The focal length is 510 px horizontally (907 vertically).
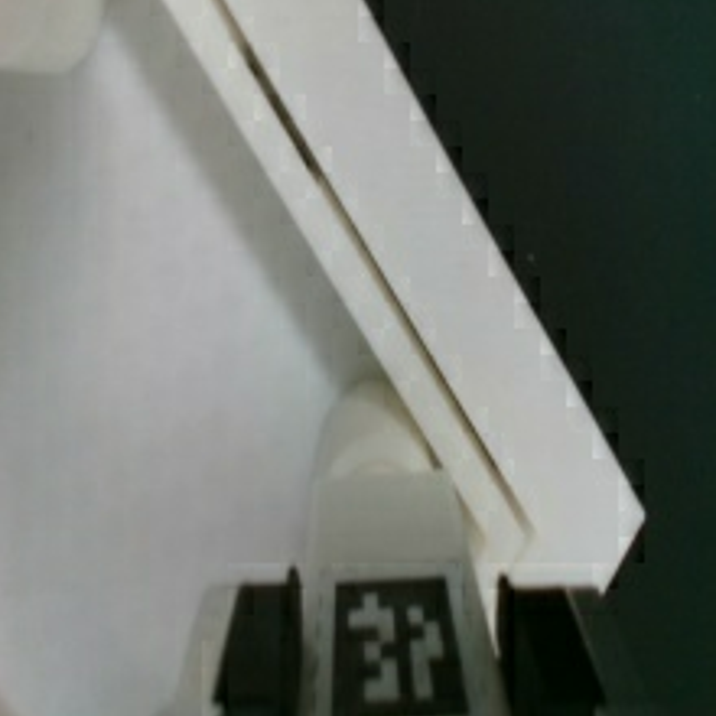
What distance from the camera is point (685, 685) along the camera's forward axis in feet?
0.551

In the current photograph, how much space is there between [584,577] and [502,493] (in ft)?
0.082

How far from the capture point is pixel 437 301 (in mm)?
121

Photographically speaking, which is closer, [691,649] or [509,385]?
[509,385]

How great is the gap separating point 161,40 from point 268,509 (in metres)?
0.078

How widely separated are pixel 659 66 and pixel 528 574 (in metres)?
0.087

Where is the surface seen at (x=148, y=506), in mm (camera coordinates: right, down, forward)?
(-62, 24, 152)

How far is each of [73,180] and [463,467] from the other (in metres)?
0.111

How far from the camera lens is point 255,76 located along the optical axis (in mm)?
116

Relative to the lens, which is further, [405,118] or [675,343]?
[675,343]

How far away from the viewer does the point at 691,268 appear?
0.150 m

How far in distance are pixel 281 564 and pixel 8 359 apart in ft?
0.271

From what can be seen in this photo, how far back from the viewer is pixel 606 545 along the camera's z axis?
13.2cm

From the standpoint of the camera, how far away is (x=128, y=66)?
0.442 feet

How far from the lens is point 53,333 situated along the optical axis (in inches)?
5.65

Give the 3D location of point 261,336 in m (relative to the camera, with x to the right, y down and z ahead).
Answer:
(-0.027, -0.003, 0.147)

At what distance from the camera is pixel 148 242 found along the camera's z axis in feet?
0.465

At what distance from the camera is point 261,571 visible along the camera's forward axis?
6.16 inches

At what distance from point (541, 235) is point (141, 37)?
0.112m

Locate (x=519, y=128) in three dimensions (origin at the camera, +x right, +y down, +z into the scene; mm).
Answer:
(45, -36, 142)

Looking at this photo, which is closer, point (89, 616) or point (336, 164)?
point (336, 164)
